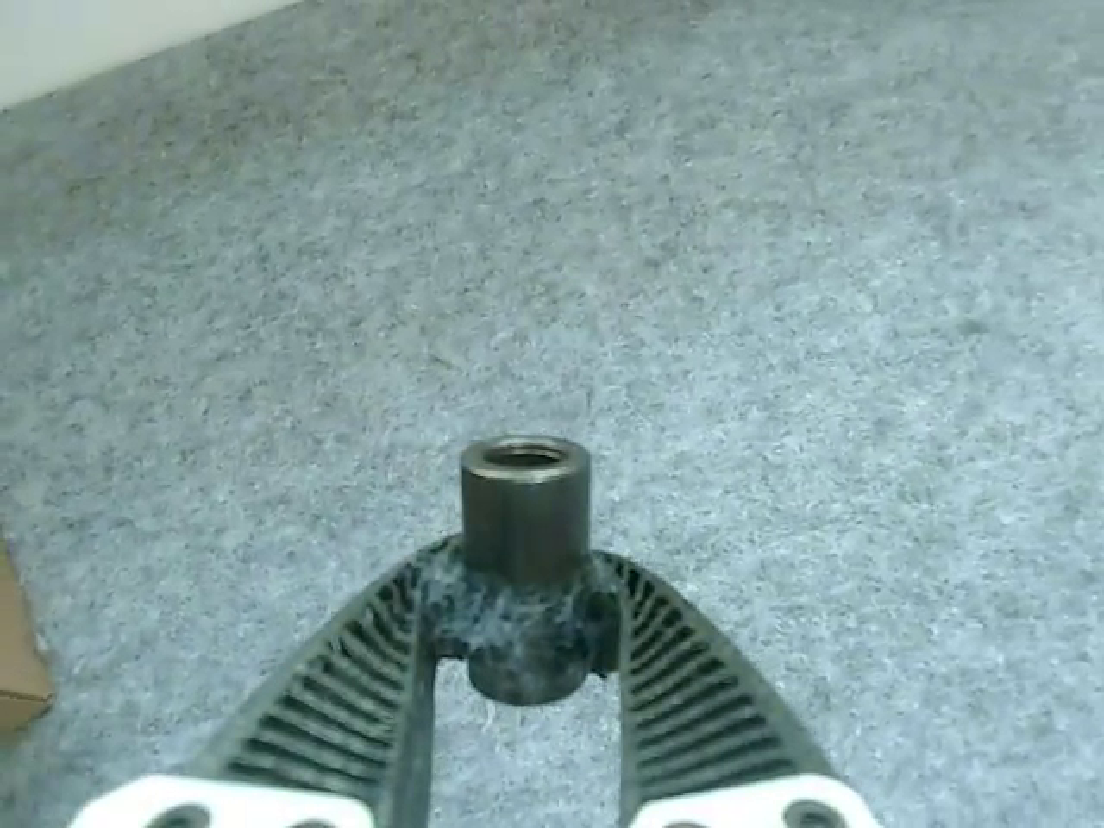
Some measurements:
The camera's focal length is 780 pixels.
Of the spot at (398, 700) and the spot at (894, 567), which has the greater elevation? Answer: The spot at (398, 700)
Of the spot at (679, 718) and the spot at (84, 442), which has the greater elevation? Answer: The spot at (679, 718)
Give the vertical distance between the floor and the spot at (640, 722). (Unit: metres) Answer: 0.115 metres
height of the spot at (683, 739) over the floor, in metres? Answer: 0.117 metres
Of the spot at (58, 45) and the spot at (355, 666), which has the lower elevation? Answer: The spot at (58, 45)
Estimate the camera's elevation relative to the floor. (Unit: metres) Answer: 0.209 metres
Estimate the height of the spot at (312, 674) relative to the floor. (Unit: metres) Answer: 0.124 metres
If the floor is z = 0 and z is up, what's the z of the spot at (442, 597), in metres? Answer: 0.110 metres
